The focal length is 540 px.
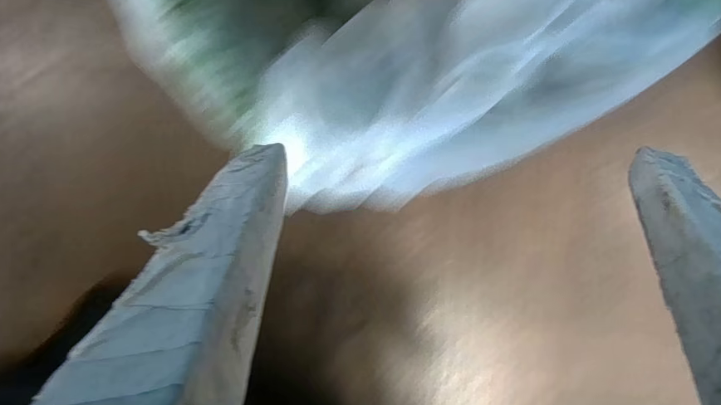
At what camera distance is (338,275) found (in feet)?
1.760

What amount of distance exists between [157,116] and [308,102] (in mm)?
382

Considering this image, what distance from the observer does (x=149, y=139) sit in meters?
0.530

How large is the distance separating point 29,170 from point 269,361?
307 mm

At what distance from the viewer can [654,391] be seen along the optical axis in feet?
1.687

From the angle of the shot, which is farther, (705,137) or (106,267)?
(106,267)

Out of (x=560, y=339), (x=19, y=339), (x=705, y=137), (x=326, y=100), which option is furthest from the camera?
(x=19, y=339)

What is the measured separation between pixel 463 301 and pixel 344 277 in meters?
0.121

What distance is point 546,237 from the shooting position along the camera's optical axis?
1.606 ft

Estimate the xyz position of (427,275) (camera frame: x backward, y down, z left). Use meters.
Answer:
(-0.520, 0.072, -0.066)

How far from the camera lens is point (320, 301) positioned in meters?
0.551

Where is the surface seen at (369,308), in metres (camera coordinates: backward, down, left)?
(-0.543, 0.107, -0.010)

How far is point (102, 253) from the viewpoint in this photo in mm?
580

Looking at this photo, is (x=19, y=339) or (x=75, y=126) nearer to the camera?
(x=75, y=126)

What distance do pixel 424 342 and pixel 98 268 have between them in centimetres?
34.7

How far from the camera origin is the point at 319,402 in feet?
1.897

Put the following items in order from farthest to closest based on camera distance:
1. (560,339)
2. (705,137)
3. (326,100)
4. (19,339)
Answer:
(19,339)
(560,339)
(705,137)
(326,100)

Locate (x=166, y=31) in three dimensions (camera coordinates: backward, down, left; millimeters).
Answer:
(-192, -59, 67)

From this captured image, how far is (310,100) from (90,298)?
426 mm

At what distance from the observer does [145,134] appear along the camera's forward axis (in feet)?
1.735

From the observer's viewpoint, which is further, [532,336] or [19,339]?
[19,339]

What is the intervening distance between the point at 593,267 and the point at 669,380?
0.480 ft

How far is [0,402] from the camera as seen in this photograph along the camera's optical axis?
0.379 meters
